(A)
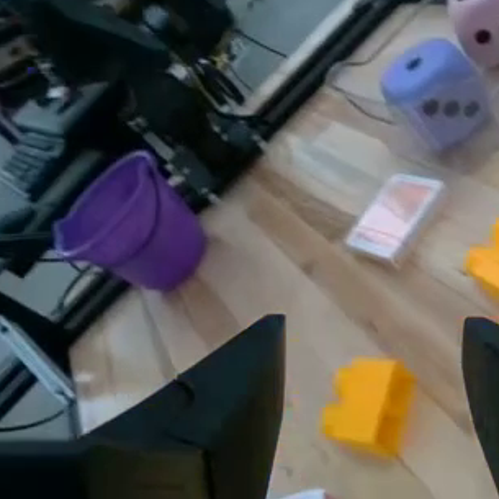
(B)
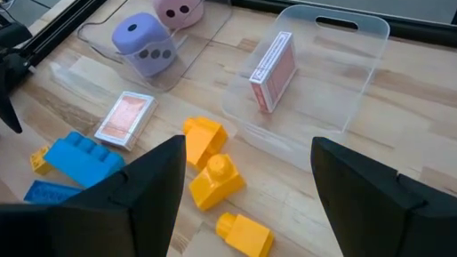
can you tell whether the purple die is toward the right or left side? Left
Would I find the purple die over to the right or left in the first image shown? Right
